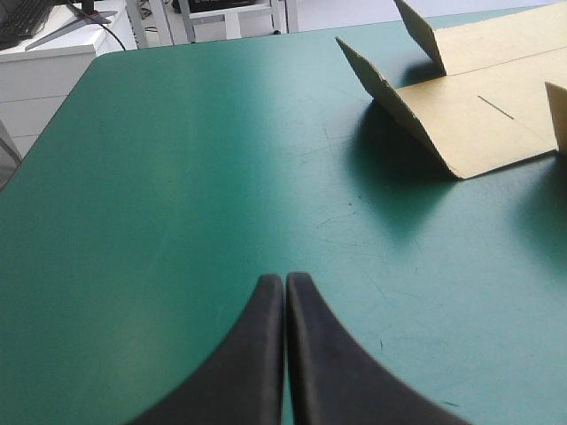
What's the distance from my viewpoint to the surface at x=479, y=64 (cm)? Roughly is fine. 58 cm
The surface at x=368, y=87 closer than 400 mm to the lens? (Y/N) N
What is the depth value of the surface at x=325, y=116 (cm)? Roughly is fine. 52 cm
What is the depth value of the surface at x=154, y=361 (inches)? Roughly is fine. 12 in
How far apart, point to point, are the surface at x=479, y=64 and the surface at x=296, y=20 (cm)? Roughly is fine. 146 cm
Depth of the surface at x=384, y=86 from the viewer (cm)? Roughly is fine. 45 cm
